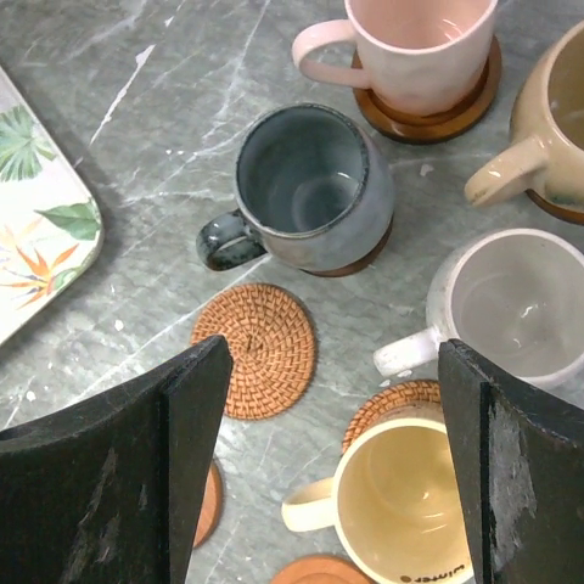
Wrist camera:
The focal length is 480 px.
Answer up or down. In the frame, which way is the dark grey cup at [314, 187] from the pink cup at [417, 84]?

down

Is the woven coaster at [265, 327] close enough for the gripper's fingertips, given they can travel 100 millimetres at most?

No

Across the image, toward the pink cup at [417, 84], which way does the dark grey cup at [314, 187] need to go? Left or right?

right

